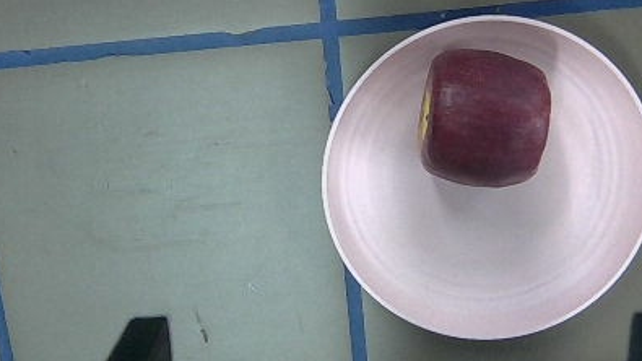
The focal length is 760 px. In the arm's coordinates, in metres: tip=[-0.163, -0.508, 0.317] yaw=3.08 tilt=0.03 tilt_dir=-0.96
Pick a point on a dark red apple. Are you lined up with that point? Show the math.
Dark red apple: pixel (486, 100)
Going straight down, the gripper lands at: (383, 122)
Offset right in the picture ≈ 0.052 m
Offset up in the picture ≈ 0.021 m
Picture right, in the arm's axes = (cos(yaw), sin(yaw)) = (cos(3.08), sin(3.08)) = (-0.998, 0.062)
Picture up, in the arm's axes = (-sin(yaw), cos(yaw)) = (-0.062, -0.998)
Move = offset right × picture right + offset up × picture up = 0.052 × (-0.998, 0.062) + 0.021 × (-0.062, -0.998) = (-0.053, -0.018) m
New position = tip + move = (-0.163, -0.508) + (-0.053, -0.018) = (-0.216, -0.526) m
Length of the move = √((-0.053)² + (-0.018)²) = 0.056 m
Lined up (within 0.02 m)? 0.056 ≥ 0.02, so no
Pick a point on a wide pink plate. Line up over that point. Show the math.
Wide pink plate: pixel (462, 259)
Going straight down, the gripper lands at: (383, 122)
Offset right in the picture ≈ 0.049 m
Offset up in the picture ≈ -0.089 m
Picture right, in the arm's axes = (cos(yaw), sin(yaw)) = (cos(3.08), sin(3.08)) = (-0.998, 0.062)
Picture up, in the arm's axes = (-sin(yaw), cos(yaw)) = (-0.062, -0.998)
Move = offset right × picture right + offset up × picture up = 0.049 × (-0.998, 0.062) + (-0.089) × (-0.062, -0.998) = (-0.043, 0.092) m
New position = tip + move = (-0.163, -0.508) + (-0.043, 0.092) = (-0.206, -0.416) m
Length of the move = √((-0.043)² + 0.092²) = 0.102 m
Lined up before the move (within 0.02 m)? 0.102 ≥ 0.02, so no
